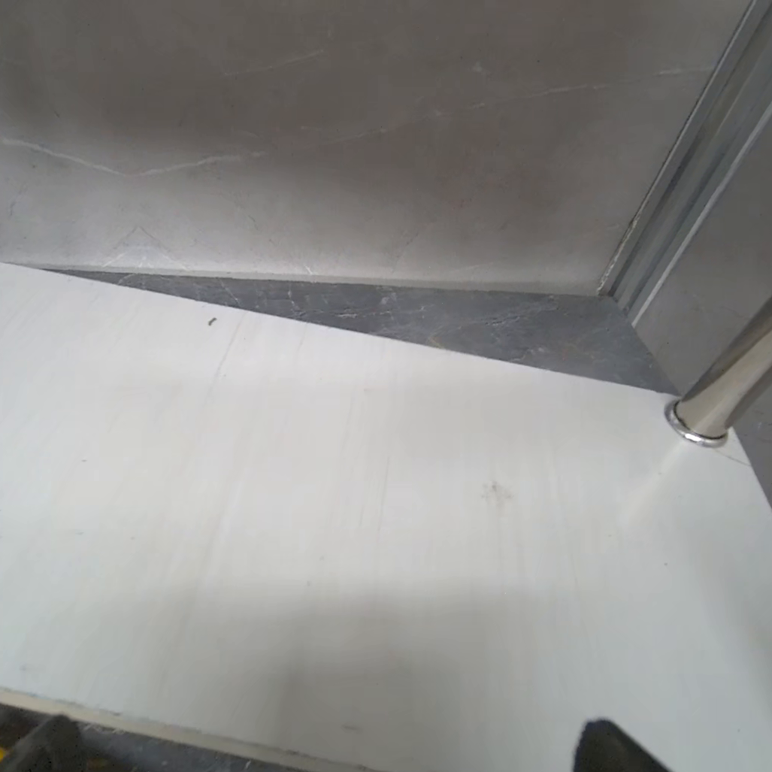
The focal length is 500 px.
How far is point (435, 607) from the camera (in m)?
0.187
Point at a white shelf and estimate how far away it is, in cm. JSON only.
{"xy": [267, 468], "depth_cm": 21.9}
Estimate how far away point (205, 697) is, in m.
0.161
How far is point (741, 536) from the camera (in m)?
0.221
